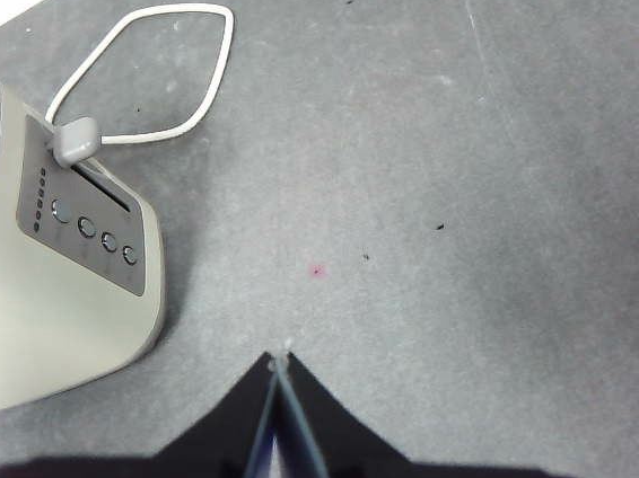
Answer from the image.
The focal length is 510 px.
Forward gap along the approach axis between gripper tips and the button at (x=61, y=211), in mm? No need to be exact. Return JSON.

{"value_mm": 171}

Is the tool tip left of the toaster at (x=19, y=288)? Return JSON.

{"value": false}

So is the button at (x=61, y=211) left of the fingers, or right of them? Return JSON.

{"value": "left"}

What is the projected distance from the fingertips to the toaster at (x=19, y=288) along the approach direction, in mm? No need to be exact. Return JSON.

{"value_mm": 131}

